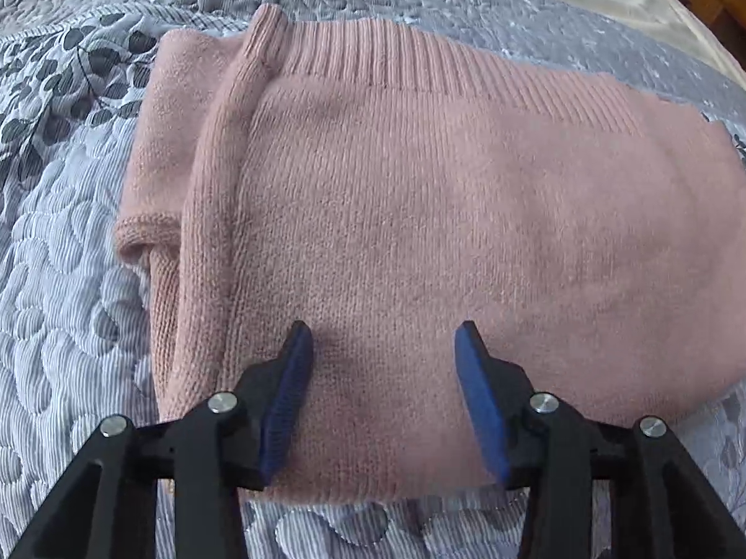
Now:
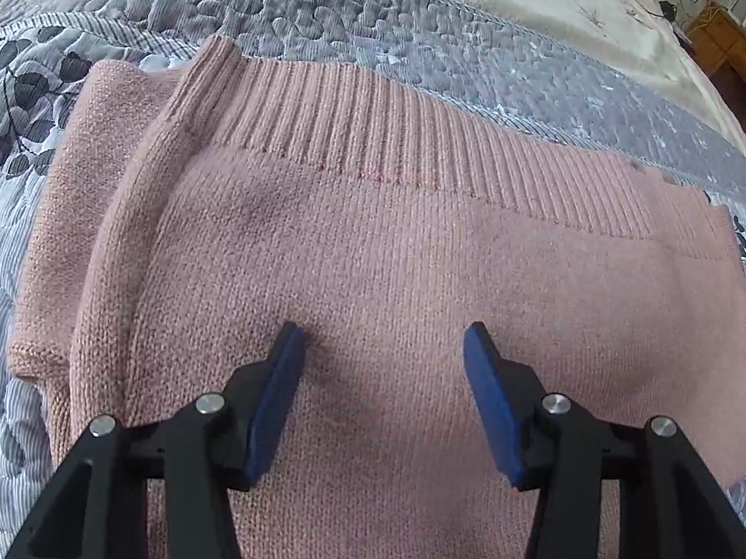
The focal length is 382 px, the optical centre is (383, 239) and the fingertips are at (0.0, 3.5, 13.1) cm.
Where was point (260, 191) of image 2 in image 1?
[327, 99]
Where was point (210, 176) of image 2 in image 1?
[287, 91]
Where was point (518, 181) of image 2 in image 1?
[525, 91]
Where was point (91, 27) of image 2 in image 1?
[149, 12]
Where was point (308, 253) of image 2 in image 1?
[371, 135]
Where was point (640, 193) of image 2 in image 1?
[636, 105]
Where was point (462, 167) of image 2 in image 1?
[479, 81]
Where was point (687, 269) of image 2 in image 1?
[688, 165]
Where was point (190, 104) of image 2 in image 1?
[261, 46]
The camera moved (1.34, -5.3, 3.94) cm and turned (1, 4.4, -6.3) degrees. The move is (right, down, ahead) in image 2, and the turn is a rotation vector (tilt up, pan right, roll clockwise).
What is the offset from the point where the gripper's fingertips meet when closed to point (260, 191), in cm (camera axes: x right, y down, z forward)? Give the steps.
In image 1: (327, 99)
Lens distortion: too large to triangulate
Estimated depth ~ 14.3 cm
Right of the camera ~ -4.8 cm
Down from the camera ~ -1.9 cm
From the fingertips = (right, down, depth) - fingertips = (-4.8, -1.9, 14.3) - (0.0, 3.5, 13.1) = (-4.8, -5.4, 1.2) cm
If I closed now, would that point be between the fingertips? no
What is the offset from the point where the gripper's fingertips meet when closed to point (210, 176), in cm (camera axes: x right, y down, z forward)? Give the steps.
In image 1: (287, 91)
Lens distortion: too large to triangulate
Estimated depth ~ 13.6 cm
Right of the camera ~ -6.7 cm
Down from the camera ~ -2.5 cm
From the fingertips = (right, down, depth) - fingertips = (-6.7, -2.5, 13.6) - (0.0, 3.5, 13.1) = (-6.7, -6.0, 0.5) cm
If I closed now, would that point be between the fingertips? no
